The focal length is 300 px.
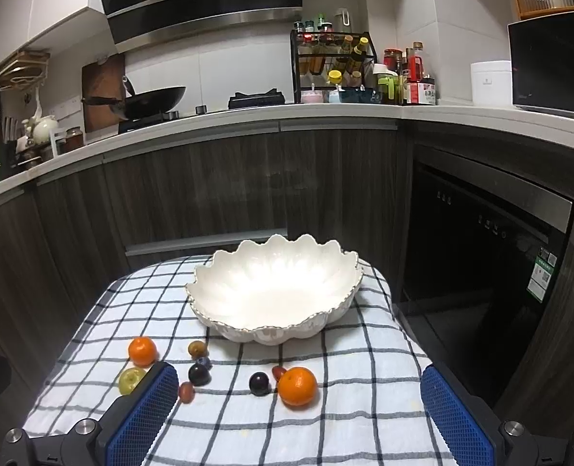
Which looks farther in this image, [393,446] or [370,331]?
[370,331]

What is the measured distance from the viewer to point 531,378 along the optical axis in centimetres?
33.8

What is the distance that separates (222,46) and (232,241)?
957 mm

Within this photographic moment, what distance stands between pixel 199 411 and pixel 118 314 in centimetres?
29.8

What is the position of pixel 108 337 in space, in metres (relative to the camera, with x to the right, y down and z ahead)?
(-0.313, 0.169, 0.426)

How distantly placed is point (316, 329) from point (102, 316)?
1.369ft

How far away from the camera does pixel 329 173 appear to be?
887 millimetres

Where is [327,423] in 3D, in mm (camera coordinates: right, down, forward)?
(41, 199, 265)

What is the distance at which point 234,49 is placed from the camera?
1193 mm

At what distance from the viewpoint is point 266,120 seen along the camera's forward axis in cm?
80.4

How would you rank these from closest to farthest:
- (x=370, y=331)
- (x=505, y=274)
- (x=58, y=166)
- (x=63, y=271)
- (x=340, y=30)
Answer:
(x=370, y=331) → (x=505, y=274) → (x=58, y=166) → (x=63, y=271) → (x=340, y=30)

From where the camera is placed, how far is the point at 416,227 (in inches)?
33.75

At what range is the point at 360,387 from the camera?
1.011ft

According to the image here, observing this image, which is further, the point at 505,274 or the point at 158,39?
the point at 158,39

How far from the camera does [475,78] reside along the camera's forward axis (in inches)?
28.38

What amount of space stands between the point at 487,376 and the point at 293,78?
4.397 feet

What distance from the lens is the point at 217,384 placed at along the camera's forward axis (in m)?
0.336
